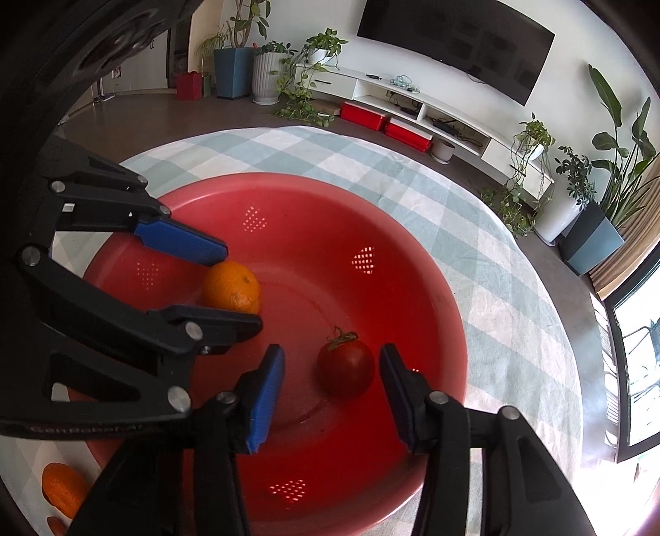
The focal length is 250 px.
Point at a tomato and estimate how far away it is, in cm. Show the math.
Pixel: (345, 368)
Opposite edges: (317, 357), (373, 373)
Size in the image = √((373 − 317)² + (373 − 357)²) = 58 px
Actual size ≈ 3.1 cm
Distance from the camera = focal length × actual size ÷ size in the image = 250 × 3.1 ÷ 58 = 13.4 cm
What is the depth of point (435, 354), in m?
0.112
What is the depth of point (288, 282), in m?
0.172
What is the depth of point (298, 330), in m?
0.156
